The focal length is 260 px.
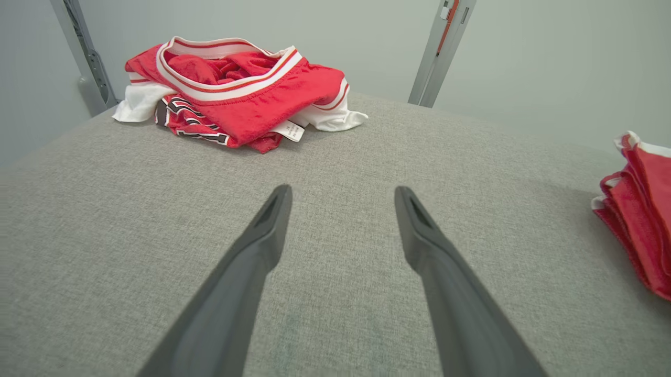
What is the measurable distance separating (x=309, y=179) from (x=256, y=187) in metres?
0.05

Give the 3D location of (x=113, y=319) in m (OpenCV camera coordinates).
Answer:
(-0.127, 0.079, 0.139)

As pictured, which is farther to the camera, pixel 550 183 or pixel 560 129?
pixel 560 129

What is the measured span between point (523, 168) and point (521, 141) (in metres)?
0.09

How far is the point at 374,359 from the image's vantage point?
143 mm

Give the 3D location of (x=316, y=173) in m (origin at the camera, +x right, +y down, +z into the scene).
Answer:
(-0.017, -0.007, 0.240)

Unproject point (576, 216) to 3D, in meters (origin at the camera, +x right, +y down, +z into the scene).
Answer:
(0.239, 0.035, 0.244)

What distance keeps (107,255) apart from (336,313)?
155 millimetres

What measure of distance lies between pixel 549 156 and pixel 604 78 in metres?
0.56

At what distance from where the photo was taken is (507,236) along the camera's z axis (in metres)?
0.21

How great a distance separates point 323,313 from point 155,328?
0.315ft

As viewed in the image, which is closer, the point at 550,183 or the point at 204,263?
the point at 204,263

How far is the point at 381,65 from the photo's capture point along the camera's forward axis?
69.7 centimetres

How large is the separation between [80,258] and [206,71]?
190mm

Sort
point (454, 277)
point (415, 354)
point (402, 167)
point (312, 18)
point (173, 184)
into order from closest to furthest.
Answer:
point (454, 277) → point (415, 354) → point (173, 184) → point (402, 167) → point (312, 18)

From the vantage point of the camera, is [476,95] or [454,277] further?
[476,95]

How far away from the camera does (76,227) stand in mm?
173

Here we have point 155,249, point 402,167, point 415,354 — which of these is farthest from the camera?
point 402,167

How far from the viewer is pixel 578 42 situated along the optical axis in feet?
1.93

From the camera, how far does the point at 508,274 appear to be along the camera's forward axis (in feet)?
0.62

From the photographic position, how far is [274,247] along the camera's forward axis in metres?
0.08

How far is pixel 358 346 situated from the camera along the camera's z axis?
0.15 m

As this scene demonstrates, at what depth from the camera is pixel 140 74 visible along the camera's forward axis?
27.8 centimetres
